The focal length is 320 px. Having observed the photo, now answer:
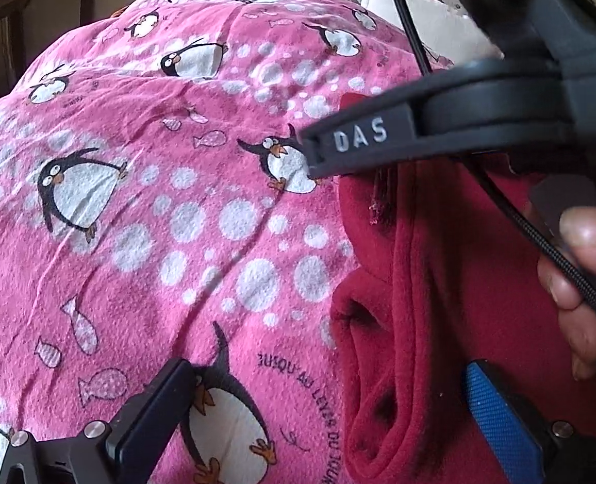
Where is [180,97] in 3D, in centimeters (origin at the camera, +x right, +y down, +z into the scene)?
(-7.9, -9.6, 18.5)

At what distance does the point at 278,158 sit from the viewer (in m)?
0.179

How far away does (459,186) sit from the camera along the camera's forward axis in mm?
147

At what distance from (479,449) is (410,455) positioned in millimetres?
33

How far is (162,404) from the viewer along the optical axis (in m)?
0.078

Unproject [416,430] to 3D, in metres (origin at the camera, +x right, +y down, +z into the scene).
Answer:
(0.032, 0.052, 0.072)

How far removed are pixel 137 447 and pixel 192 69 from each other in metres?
0.234

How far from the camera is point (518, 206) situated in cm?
15.3

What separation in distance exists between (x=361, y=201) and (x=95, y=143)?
0.148 metres

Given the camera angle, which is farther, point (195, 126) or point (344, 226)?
point (195, 126)

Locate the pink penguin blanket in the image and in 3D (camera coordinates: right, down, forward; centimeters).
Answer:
[136, 241], at (-7.2, -0.1, 12.8)

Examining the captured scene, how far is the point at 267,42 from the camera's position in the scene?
209 mm

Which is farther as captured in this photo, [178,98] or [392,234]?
[178,98]

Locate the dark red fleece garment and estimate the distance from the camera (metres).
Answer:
(435, 323), 0.093 metres

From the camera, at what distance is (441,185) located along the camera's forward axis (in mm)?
138

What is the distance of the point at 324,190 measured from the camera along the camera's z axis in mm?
172

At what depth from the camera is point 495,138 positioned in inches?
2.21

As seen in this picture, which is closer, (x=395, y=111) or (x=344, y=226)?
(x=395, y=111)

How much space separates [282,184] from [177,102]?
9.4cm
